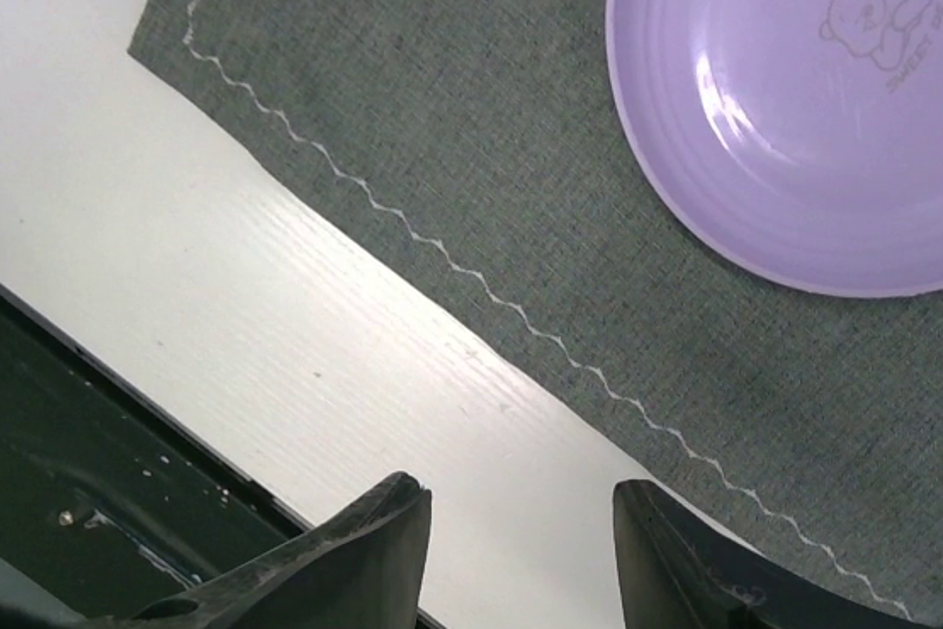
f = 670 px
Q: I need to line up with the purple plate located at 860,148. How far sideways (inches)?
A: right: 5.1 inches
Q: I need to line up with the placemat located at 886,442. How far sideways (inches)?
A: right: 6.2 inches
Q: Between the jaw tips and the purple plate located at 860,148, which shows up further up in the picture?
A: the purple plate located at 860,148
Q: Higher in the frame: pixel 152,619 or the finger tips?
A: the finger tips
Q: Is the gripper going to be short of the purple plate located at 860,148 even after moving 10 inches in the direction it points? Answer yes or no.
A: no
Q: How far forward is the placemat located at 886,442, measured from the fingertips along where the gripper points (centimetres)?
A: approximately 9.1 centimetres
